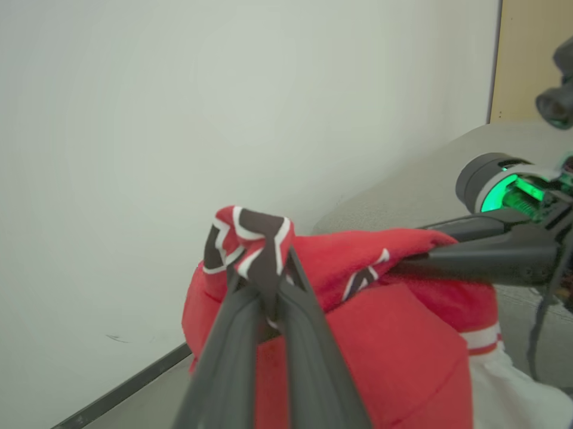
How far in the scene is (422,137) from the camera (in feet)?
4.448

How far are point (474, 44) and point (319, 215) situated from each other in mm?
1264

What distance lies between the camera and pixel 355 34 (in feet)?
3.144

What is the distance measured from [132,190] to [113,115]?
16.3cm

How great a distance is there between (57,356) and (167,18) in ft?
2.605

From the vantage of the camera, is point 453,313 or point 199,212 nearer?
point 453,313

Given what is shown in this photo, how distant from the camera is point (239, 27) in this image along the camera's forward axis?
71.8cm

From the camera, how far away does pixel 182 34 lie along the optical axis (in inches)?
25.35

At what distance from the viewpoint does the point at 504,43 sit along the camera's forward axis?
1542 mm

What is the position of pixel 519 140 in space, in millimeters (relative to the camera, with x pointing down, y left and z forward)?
(-240, -752, 947)

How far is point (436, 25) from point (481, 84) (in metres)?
0.587

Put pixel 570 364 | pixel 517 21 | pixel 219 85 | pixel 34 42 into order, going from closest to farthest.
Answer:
pixel 570 364
pixel 34 42
pixel 219 85
pixel 517 21

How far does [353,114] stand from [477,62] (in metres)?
1.012

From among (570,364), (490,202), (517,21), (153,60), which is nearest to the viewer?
(490,202)

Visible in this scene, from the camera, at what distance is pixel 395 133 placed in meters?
1.215

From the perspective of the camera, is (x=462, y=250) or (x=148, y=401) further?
(x=148, y=401)

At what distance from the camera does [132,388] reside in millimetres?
726

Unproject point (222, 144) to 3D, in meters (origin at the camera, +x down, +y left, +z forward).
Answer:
(-0.184, 0.167, 0.762)

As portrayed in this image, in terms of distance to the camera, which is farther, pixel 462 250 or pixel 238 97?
pixel 238 97

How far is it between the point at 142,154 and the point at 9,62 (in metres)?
0.271

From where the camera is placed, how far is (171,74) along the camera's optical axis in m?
0.649

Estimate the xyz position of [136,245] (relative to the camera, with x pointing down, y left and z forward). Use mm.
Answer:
(74, 360, 680)

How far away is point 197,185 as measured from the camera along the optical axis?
74.5 cm
